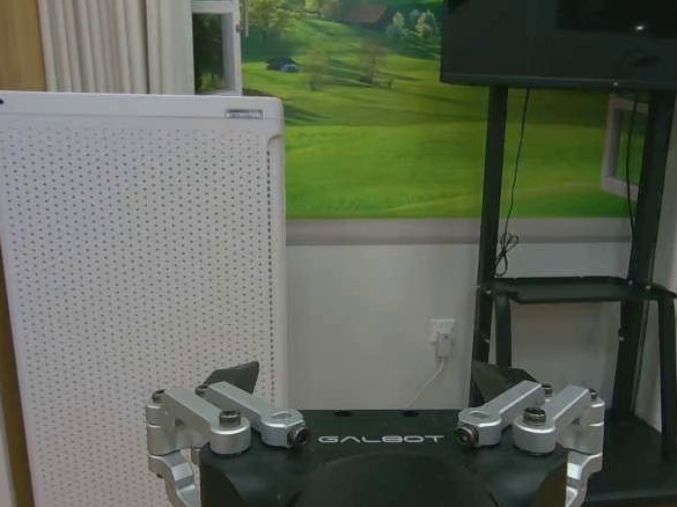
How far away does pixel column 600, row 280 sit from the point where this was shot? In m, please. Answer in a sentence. Pixel column 600, row 280 sits 1.45 metres from the camera.
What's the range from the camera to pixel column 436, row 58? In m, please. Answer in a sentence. The estimated depth of pixel column 436, row 58 from the camera is 1.39 metres.
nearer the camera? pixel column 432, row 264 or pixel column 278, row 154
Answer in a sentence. Of pixel column 432, row 264 and pixel column 278, row 154, the shallower in depth is pixel column 278, row 154.
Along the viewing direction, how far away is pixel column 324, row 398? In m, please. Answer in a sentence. The distance between the lens and pixel column 324, row 398 is 1.56 metres.
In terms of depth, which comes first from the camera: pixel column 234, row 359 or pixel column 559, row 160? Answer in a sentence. Between pixel column 234, row 359 and pixel column 559, row 160, the one that comes first in depth is pixel column 234, row 359.
